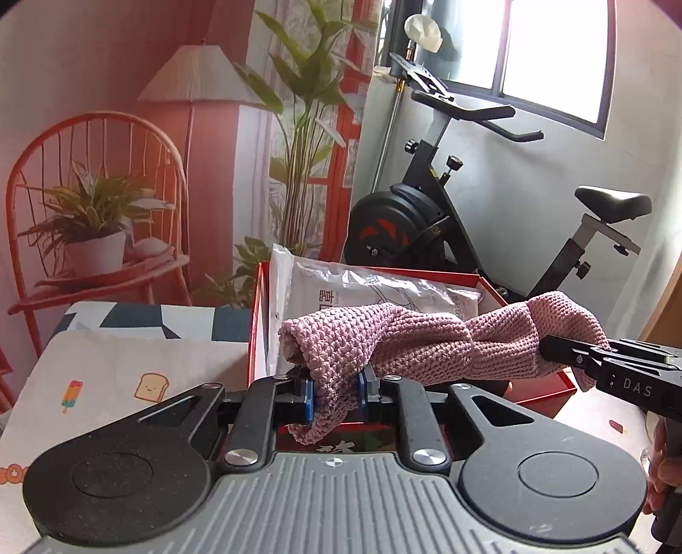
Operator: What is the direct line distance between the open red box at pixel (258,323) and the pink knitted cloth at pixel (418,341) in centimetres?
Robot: about 16.4 centimeters
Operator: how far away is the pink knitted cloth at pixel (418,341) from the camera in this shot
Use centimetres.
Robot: about 17.0 centimeters
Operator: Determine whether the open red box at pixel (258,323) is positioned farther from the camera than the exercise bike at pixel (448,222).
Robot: no
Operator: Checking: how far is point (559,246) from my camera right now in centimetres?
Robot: about 93.9 centimeters
